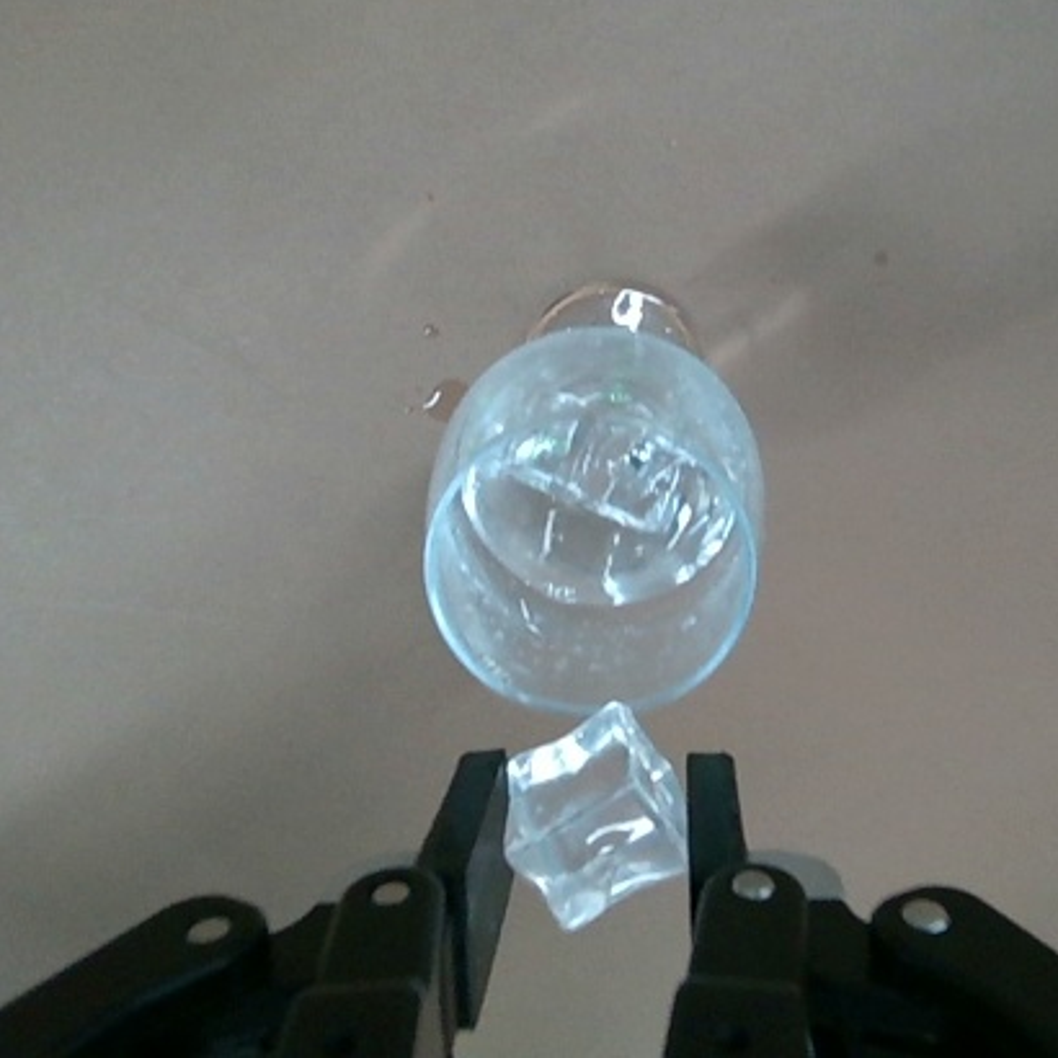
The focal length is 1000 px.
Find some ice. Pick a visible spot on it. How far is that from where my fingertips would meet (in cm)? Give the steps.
Where the fingertips would meet: pixel (595, 806), depth ~ 16.4 cm
Ice: pixel (594, 819), depth ~ 16.3 cm
Forward = object depth - fingertip depth = 16.3 - 16.4 = -0.1 cm
Right of the fingertips ~ 0.0 cm
Down from the fingertips ~ 0.2 cm
Distance = sqrt(forward**2 + right**2 + down**2) = sqrt((-0.1)**2 + 0.0**2 + 0.2**2) = 0.2 cm
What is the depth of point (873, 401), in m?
0.384
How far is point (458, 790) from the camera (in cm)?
14.4
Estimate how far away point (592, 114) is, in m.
0.356
